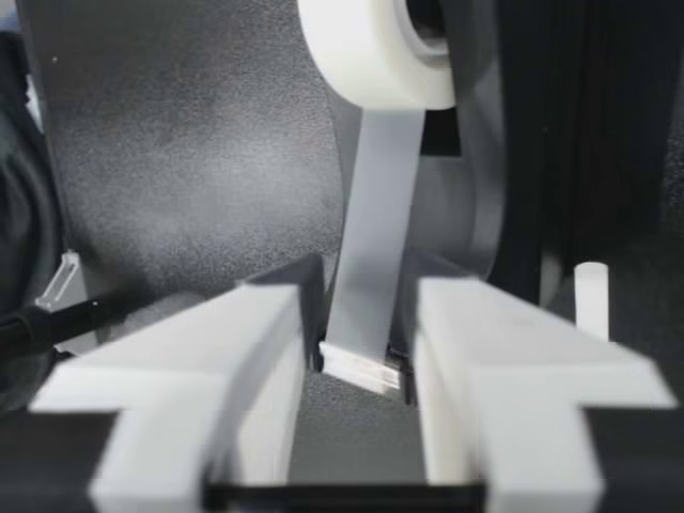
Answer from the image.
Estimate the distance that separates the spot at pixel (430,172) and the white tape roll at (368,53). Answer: 34 mm
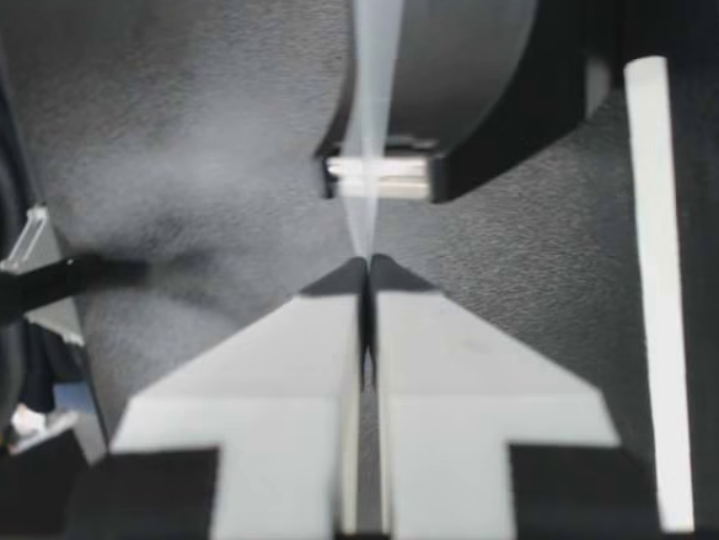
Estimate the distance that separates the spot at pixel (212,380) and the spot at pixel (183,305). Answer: 269 mm
